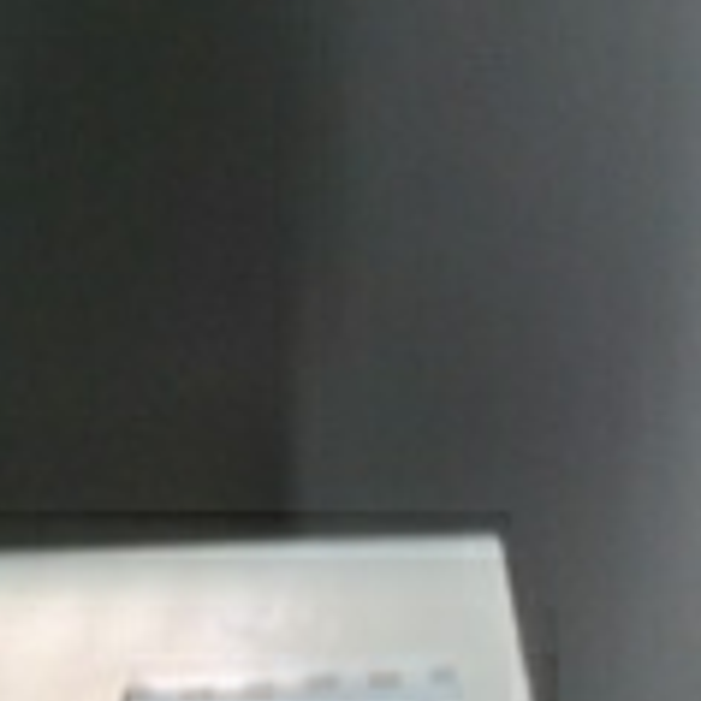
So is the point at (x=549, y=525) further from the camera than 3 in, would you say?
Yes
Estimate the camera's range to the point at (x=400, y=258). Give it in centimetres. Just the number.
10.9
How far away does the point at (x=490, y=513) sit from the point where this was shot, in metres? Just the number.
0.116
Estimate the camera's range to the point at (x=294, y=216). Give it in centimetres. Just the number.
10.8
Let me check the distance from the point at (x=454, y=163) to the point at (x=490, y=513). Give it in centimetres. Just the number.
2.5
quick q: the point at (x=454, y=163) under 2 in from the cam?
No
